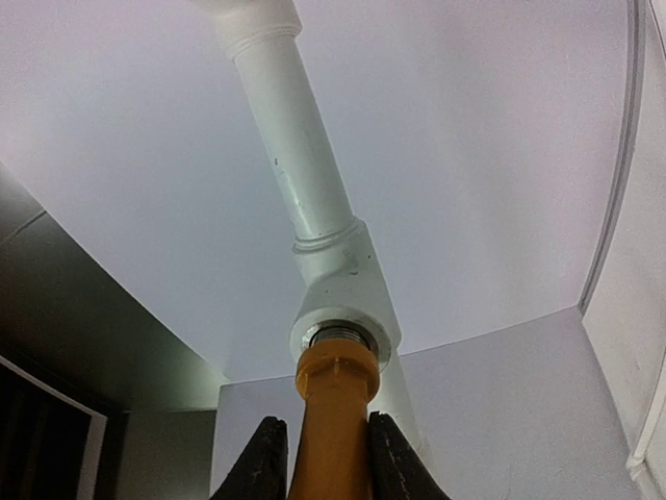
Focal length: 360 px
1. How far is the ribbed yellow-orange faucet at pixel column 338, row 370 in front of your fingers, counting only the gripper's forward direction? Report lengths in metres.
0.015 m
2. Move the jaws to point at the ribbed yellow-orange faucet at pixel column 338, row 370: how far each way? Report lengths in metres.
0.002 m to the right / 0.010 m up
